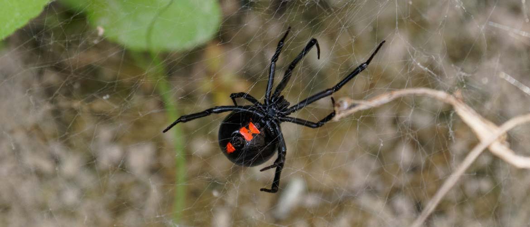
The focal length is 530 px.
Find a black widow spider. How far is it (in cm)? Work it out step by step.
Location: (266, 118)
Opposite edges: (223, 153), (383, 41)
Size in the image = √((383 − 223)² + (153 − 41)²) = 195 px
Real size ≈ 2.7 cm
Depth = focal length × real size / size in the image = 530 × 2.7 / 195 = 7.3 cm
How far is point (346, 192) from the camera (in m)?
0.093
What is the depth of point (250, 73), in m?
0.086
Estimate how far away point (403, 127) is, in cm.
9.3
